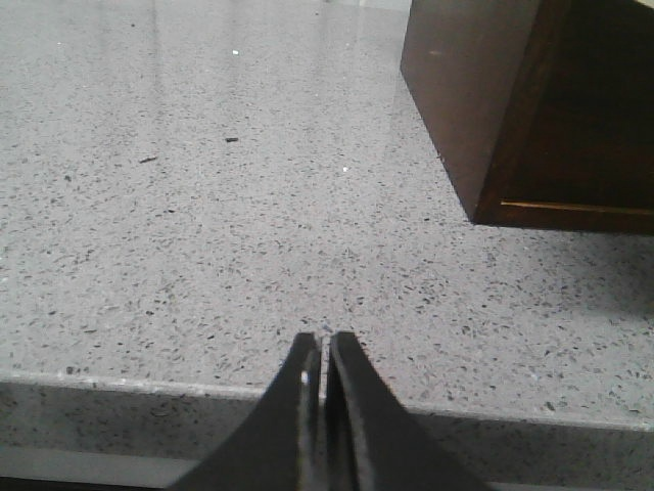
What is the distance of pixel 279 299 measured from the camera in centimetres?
19.7

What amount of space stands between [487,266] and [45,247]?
7.47 inches

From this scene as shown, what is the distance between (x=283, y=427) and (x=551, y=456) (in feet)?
0.435

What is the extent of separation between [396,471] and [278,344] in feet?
0.386

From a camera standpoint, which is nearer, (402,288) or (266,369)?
(266,369)

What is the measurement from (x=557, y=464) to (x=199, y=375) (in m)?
0.123

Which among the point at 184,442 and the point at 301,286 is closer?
the point at 184,442

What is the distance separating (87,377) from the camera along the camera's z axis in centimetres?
16.1

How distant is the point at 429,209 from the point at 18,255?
18.8 centimetres

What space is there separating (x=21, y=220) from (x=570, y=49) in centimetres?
24.5

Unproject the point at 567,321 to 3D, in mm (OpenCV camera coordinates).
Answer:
(95, 38, 202)

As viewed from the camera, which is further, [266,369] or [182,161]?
[182,161]

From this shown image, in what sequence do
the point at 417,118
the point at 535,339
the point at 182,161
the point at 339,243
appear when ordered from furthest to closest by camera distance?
the point at 417,118, the point at 182,161, the point at 339,243, the point at 535,339

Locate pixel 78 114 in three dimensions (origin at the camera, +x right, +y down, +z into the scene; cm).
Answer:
(-15.6, -6.9, 31.7)

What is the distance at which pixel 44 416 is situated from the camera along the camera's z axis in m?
0.165

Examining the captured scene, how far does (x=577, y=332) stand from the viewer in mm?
197

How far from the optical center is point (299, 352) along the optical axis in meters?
0.100

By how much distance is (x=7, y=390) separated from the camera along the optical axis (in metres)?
0.159

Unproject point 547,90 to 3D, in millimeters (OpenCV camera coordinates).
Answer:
(95, -58, 220)

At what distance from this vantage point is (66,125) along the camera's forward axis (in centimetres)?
30.4

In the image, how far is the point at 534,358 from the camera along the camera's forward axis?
18.4 cm

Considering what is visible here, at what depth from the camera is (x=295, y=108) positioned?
14.20 inches

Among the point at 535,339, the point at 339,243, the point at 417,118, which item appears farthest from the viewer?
the point at 417,118
